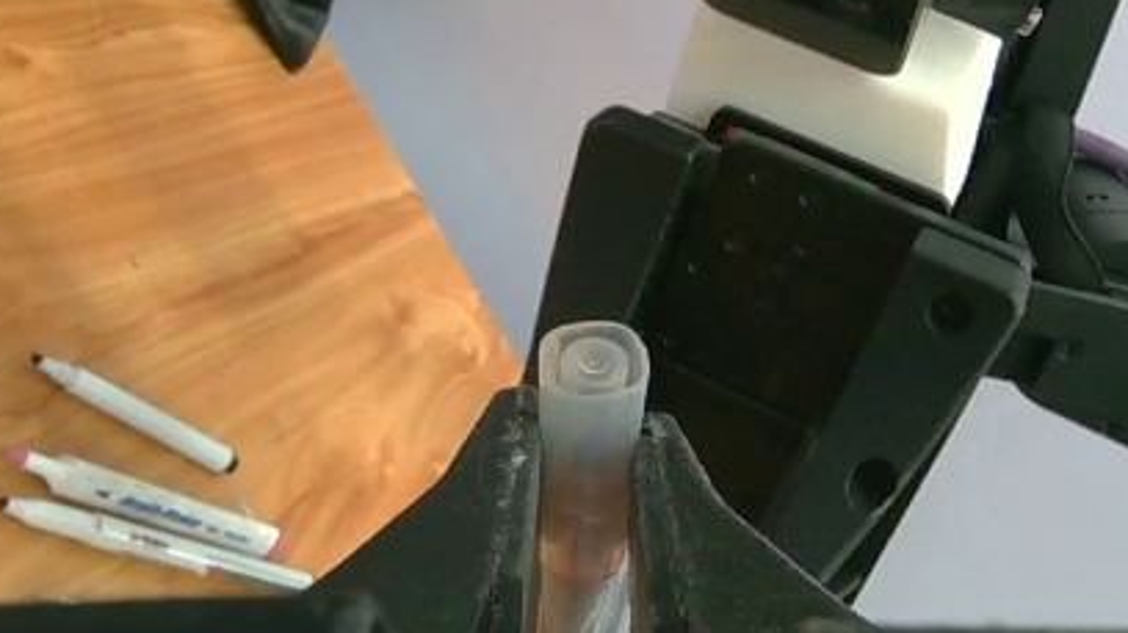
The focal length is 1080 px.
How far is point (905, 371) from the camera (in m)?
0.186
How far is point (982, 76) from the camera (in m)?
0.203
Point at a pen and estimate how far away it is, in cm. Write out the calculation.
Location: (89, 388)
Edges: (31, 357), (236, 467)
Span in pixels = √((236 − 31)² + (467 − 357)²) = 233 px
True span ≈ 8.2 cm
Depth = focal length × true span / span in pixels = 1080 × 8.2 / 233 = 38.0 cm
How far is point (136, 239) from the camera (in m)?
0.421
